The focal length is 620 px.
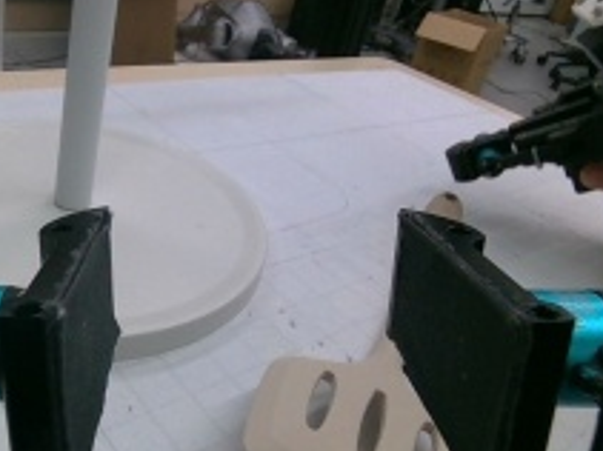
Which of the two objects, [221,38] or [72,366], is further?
[221,38]

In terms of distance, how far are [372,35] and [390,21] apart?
17.7 cm

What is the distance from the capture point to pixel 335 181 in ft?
1.460

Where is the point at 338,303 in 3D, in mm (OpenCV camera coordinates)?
(17, 40, 319)

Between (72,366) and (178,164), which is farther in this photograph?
(178,164)

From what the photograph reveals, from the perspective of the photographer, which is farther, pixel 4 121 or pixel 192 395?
pixel 4 121

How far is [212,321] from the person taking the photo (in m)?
0.271

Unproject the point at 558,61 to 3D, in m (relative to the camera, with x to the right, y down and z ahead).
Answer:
(1.572, -1.025, 4.188)

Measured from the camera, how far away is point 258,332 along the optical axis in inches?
11.12

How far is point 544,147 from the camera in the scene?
0.413 metres

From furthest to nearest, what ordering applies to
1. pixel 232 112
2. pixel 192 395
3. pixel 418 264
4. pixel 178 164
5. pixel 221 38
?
pixel 221 38 → pixel 232 112 → pixel 178 164 → pixel 192 395 → pixel 418 264

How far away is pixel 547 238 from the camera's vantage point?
454mm

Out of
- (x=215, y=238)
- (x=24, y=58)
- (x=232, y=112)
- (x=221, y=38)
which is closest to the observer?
(x=215, y=238)

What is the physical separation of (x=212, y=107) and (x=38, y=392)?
459 mm

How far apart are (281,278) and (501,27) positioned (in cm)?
300.6

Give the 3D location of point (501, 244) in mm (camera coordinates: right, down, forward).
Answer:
(126, 12, 427)

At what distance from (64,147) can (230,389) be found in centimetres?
14.1

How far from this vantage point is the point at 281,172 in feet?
1.426

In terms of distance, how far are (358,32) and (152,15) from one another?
1.013m

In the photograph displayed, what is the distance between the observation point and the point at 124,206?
0.321 meters

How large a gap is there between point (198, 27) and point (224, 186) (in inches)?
97.77

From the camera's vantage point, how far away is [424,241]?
0.102m

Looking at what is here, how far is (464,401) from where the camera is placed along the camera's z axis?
87 millimetres
